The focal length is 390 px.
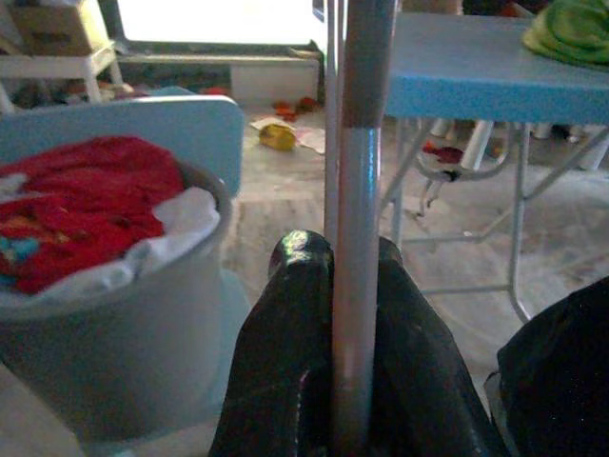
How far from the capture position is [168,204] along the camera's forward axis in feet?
1.522

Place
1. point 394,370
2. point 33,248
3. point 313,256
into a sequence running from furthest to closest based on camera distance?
point 33,248, point 313,256, point 394,370

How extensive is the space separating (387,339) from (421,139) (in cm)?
67.1

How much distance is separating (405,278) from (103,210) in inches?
16.47

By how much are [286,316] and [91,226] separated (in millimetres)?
380

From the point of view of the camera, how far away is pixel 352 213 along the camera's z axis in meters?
0.060

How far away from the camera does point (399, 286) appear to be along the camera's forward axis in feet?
0.227

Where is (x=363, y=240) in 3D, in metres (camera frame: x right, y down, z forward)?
(0.009, 0.002, 0.060)

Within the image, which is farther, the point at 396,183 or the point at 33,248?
the point at 396,183

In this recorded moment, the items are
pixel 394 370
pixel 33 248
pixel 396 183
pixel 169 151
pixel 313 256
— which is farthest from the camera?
pixel 396 183

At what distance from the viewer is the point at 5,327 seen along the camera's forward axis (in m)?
0.311

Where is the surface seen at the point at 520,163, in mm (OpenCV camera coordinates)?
(531, -165, 954)

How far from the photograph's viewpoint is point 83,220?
38.4 cm

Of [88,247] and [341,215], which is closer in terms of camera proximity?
[341,215]

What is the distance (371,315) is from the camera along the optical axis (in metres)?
0.060

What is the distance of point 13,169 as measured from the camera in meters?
0.451

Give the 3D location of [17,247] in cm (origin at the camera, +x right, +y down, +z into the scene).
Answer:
(-25.9, 1.6, 34.2)

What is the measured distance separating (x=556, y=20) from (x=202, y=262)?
1.860ft

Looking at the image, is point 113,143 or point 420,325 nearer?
point 420,325

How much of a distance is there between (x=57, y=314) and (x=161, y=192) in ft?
0.700

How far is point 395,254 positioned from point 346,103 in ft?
0.120

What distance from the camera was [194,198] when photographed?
462mm

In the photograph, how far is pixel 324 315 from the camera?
2.50 inches
